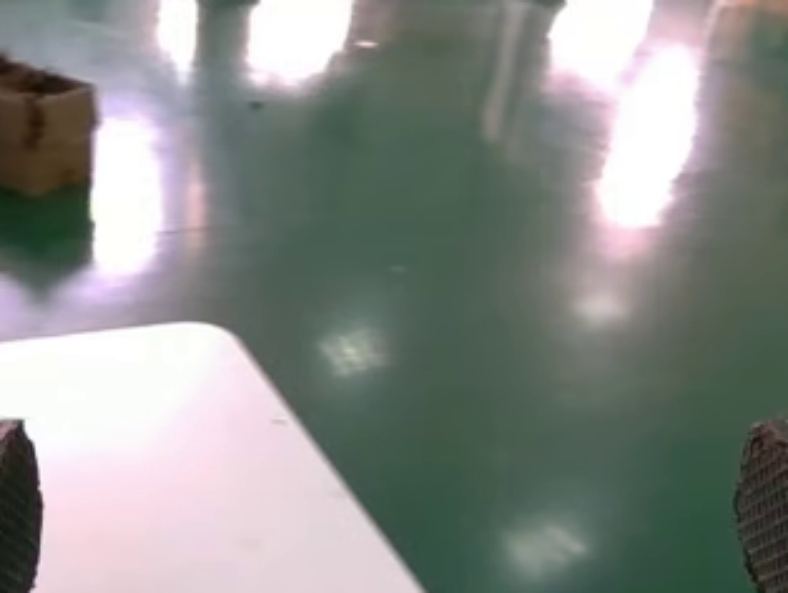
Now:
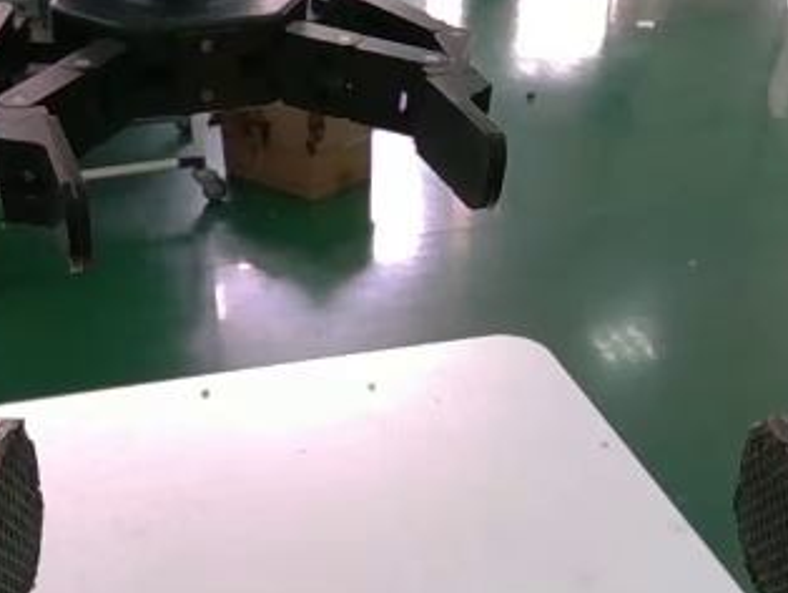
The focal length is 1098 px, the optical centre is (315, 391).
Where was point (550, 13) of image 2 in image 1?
[280, 27]
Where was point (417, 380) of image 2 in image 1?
[108, 365]
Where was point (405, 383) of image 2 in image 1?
[96, 367]
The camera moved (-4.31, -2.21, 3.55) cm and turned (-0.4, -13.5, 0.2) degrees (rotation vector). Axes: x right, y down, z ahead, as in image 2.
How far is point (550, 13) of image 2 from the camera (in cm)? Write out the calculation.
Match in image 1: (280, 27)
Lens distortion: small
With the camera's turn undone = (280, 27) rotated by (0.4, 13.5, -0.2) degrees = (541, 11)
Parallax in x = 541 - 550 = -9 px, too small to triangulate
Estimated depth ≈ 484.6 cm
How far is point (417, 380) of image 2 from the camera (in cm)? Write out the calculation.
Match in image 1: (108, 365)
Lens distortion: small
With the camera's turn undone = (108, 365) rotated by (0.4, 13.5, -0.2) degrees = (369, 358)
Parallax in x = 369 - 417 = -48 px
Pixels from centre = 369 - 315 = 54 px
Depth = (focal length · move right - pixels from centre · move ahead) / parallax = (1098 · (-4.31) - 54 · 3.55) / (-48) = (-4732.38 - 191.7) / (-48) = -4924.08 / (-48) = 102.6 cm
